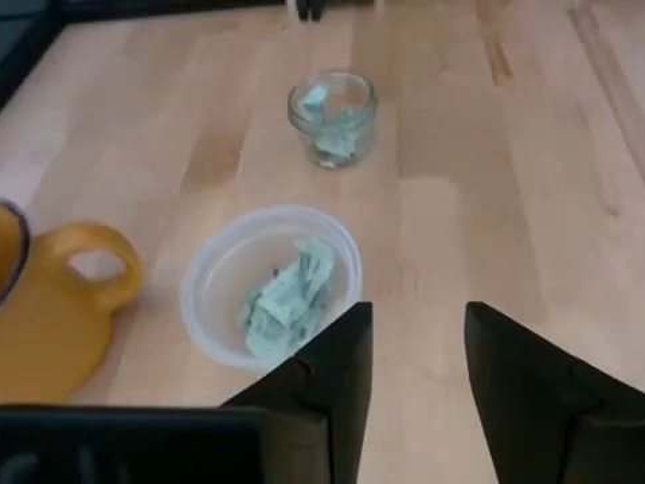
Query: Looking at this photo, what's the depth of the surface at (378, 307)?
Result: 11.5 in
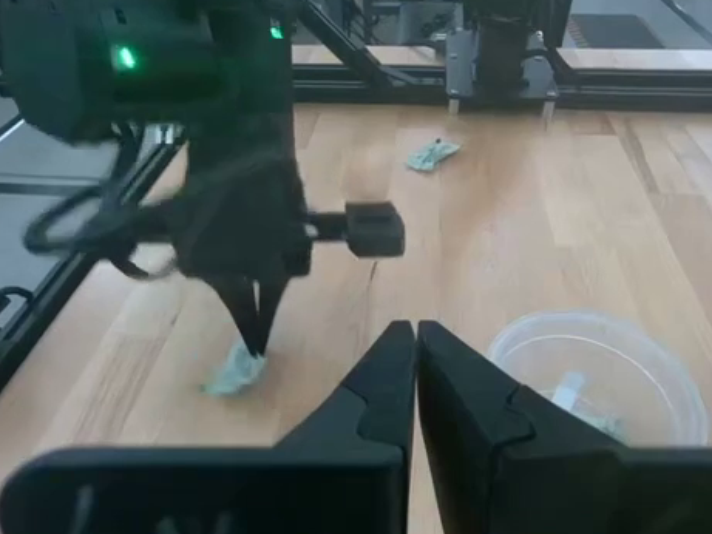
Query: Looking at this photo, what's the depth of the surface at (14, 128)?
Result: 97.6 in
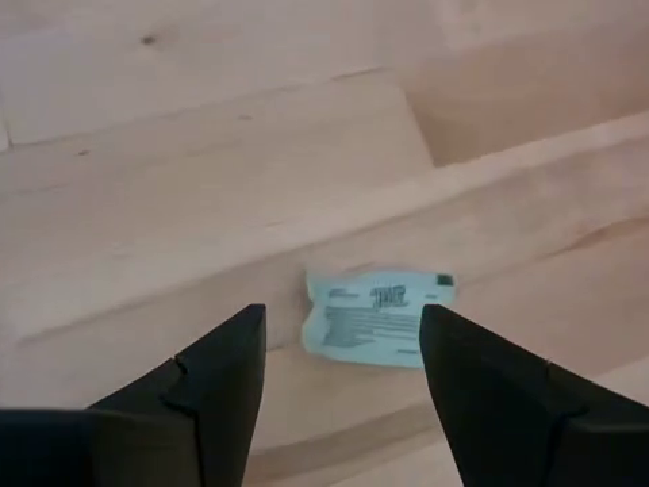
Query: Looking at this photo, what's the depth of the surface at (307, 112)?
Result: 6.8 in
